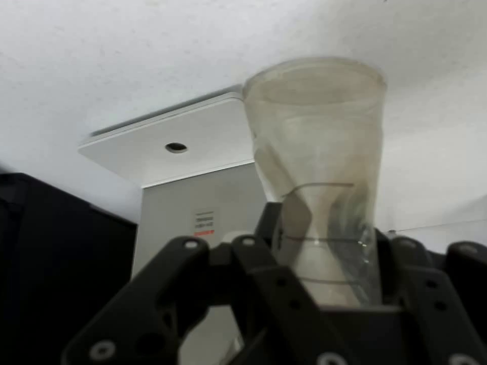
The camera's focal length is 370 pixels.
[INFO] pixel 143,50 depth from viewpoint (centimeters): 27.6
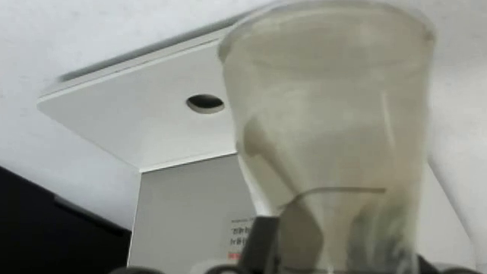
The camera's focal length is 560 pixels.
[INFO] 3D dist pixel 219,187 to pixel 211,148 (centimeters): 2.5
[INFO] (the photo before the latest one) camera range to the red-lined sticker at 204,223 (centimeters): 38.1
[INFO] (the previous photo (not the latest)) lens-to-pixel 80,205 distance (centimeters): 53.0
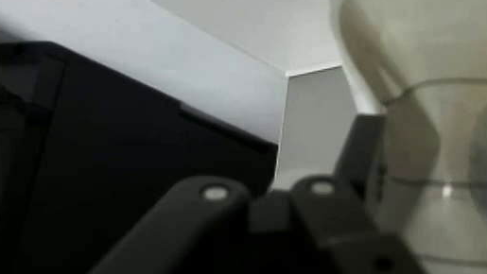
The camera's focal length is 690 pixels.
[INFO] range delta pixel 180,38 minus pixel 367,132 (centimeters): 24.8
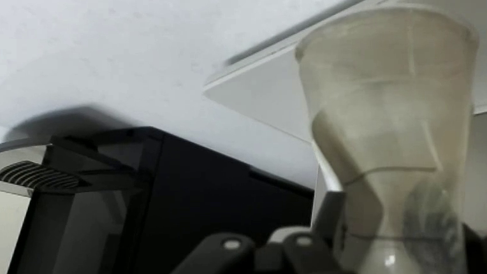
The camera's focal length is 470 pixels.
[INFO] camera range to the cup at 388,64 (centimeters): 15.9
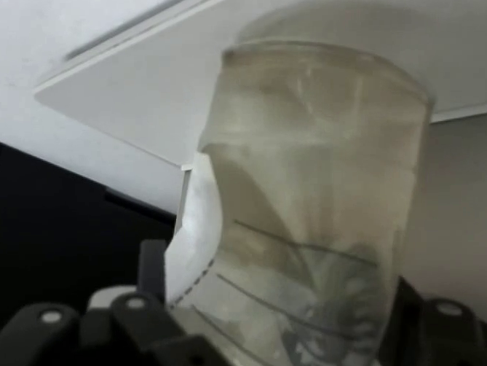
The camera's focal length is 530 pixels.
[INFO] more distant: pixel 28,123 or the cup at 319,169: pixel 28,123
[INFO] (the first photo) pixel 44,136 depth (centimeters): 38.4
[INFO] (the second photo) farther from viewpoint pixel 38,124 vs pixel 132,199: pixel 132,199
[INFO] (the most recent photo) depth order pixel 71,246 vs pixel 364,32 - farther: pixel 71,246
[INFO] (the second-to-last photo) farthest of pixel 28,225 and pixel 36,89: pixel 28,225
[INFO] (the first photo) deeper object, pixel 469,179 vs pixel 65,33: pixel 469,179
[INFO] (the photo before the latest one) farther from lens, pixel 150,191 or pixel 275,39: pixel 150,191
